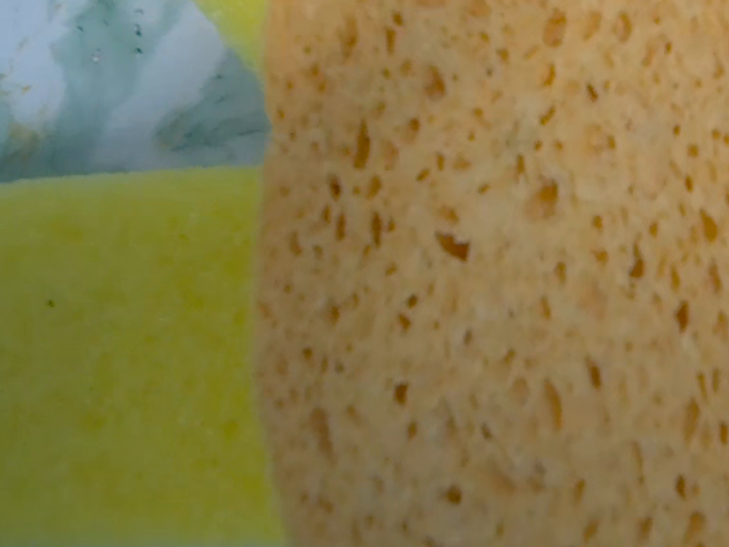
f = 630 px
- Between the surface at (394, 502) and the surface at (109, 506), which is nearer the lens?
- The surface at (394, 502).
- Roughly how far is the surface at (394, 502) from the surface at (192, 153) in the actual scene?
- About 4.6 inches.
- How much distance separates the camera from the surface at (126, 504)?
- About 6.0 inches.
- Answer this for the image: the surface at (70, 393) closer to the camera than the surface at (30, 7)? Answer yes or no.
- Yes.
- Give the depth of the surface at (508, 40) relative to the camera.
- About 2.6 inches.
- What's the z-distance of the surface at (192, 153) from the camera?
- About 6.6 inches.
